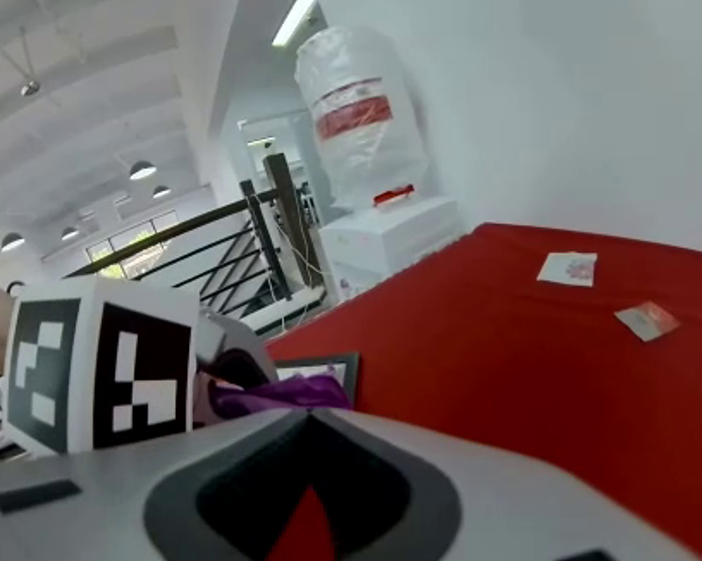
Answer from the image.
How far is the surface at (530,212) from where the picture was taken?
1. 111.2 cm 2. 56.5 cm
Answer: 2.
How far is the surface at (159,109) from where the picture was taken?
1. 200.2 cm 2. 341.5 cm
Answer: 2.
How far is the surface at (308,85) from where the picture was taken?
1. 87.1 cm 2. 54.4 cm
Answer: 2.
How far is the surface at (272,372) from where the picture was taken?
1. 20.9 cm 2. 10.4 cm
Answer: 1.
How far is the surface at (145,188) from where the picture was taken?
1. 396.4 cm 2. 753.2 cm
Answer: 1.
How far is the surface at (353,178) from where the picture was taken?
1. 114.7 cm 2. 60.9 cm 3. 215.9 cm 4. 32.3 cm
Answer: 2.
